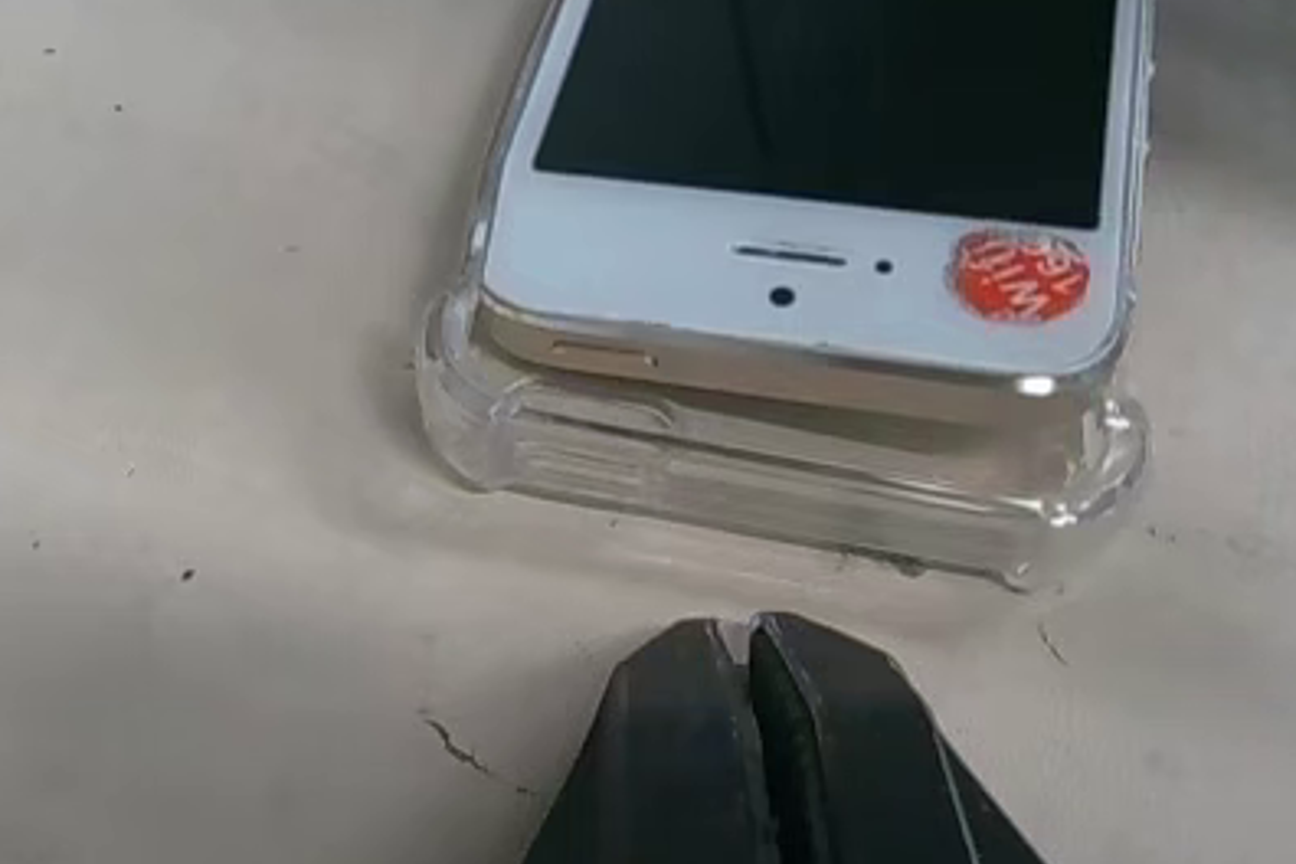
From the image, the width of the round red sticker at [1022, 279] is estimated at 1.1 cm.
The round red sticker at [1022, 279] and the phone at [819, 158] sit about 2.2 cm from each other.
